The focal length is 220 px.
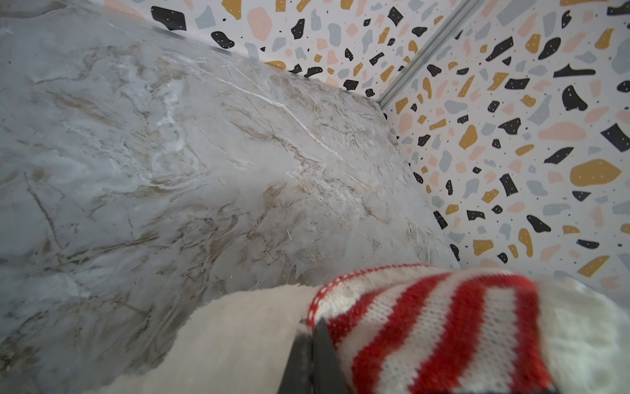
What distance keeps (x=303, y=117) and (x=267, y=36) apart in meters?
0.19

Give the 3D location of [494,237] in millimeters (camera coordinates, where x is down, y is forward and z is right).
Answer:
(78, 609, 508)

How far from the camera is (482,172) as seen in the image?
62.2cm

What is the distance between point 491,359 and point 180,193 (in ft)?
1.12

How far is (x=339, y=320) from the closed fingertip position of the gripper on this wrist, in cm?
1.4

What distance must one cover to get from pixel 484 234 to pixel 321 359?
74.0 cm

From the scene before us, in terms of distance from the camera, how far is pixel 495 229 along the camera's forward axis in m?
0.61

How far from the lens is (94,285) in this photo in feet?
0.74

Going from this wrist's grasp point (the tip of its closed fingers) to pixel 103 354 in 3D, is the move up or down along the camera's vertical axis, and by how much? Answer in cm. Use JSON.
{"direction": "down", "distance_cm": 7.9}

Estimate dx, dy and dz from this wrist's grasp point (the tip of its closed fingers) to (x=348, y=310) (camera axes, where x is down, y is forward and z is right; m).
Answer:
(-0.008, 0.003, 0.018)

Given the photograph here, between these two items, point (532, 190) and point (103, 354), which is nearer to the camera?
point (103, 354)

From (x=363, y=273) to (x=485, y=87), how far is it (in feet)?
2.45

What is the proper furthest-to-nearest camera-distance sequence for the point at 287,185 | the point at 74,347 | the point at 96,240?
1. the point at 287,185
2. the point at 96,240
3. the point at 74,347

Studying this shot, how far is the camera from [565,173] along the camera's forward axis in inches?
20.02

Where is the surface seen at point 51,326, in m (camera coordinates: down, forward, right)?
(0.100, 0.200, -0.236)

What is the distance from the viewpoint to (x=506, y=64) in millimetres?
570

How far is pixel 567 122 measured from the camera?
503 mm

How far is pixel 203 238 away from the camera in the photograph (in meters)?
0.30

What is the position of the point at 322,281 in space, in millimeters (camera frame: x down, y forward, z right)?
(114, 363, 19)

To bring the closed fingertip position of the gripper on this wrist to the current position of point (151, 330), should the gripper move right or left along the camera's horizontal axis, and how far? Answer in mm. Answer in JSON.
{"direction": "left", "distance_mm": 167}

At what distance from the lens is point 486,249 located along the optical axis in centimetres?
62.3

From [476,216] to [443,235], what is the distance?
119mm

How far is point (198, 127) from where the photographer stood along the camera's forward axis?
1.196ft

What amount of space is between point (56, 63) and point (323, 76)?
55.5 cm

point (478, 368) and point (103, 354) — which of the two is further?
point (103, 354)

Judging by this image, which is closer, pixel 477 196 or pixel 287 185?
pixel 287 185

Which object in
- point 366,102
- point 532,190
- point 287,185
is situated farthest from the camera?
point 366,102
